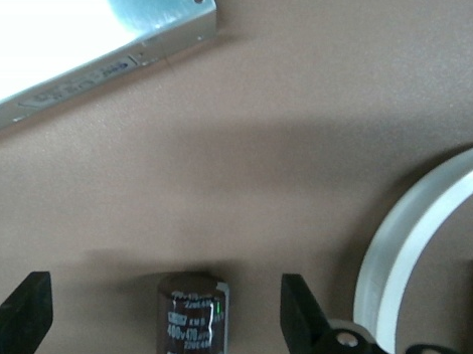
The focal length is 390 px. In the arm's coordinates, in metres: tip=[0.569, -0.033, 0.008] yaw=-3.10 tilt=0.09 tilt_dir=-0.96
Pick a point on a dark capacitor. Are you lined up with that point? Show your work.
Dark capacitor: pixel (192, 329)
Spot straight below the gripper: (165, 294)
Offset right in the image ≈ 0.012 m
Offset up in the image ≈ -0.007 m
Image right, in the arm's axes = (cos(yaw), sin(yaw)) = (cos(-3.10), sin(-3.10)) = (-0.999, -0.042)
Image up, in the arm's axes = (-sin(yaw), cos(yaw)) = (0.042, -0.999)
Move = offset right · image right + offset up · image up = 0.012 · (-0.999, -0.042) + (-0.007) · (0.042, -0.999) = (-0.012, 0.006) m
Goal = tip + move = (0.569, -0.033) + (-0.012, 0.006) = (0.557, -0.027) m
Distance to move = √((-0.012)² + 0.006²) = 0.013 m
Lined up (within 0.02 m)? 0.013 < 0.02, so yes
